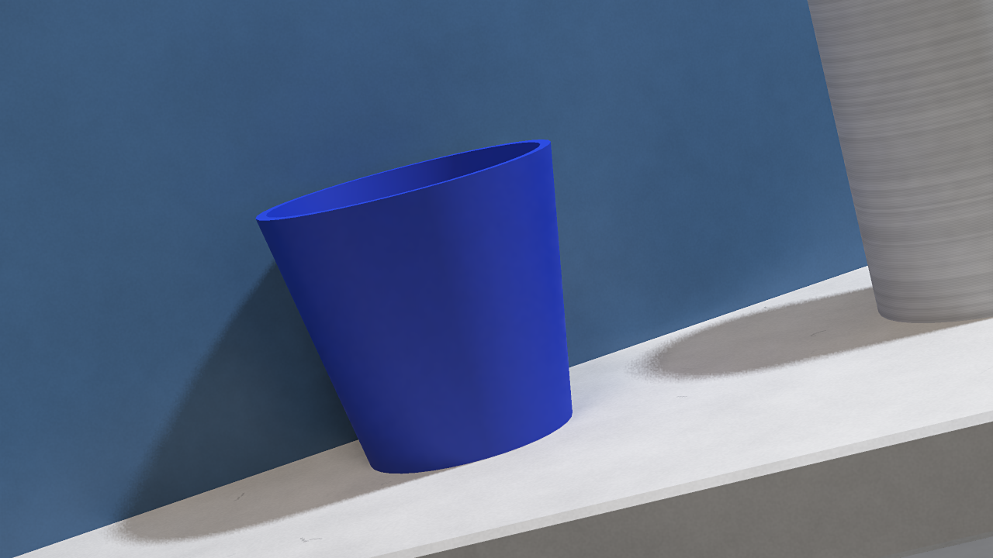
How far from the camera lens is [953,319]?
54.6 centimetres

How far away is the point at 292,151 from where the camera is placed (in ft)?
1.902

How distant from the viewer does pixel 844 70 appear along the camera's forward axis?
1.806 ft

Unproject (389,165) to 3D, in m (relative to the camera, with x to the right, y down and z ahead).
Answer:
(-0.033, -0.035, 0.591)

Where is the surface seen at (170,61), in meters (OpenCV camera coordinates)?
(-0.096, -0.064, 0.564)

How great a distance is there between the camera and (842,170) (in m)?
0.653

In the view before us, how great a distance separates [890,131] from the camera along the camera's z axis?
1.778 ft

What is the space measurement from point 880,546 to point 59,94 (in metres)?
0.266

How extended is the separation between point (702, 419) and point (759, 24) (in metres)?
0.181

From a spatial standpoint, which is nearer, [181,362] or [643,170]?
[181,362]

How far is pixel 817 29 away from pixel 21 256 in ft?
0.788

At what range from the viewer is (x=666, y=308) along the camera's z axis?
63.0 cm

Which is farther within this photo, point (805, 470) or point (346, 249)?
point (346, 249)

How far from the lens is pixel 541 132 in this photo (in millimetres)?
610

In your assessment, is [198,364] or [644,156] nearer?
[198,364]

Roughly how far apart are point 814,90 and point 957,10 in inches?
4.91

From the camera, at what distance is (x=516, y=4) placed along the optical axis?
60.5 centimetres

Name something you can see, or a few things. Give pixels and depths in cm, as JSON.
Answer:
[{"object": "cup", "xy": [435, 303], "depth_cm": 51.2}]
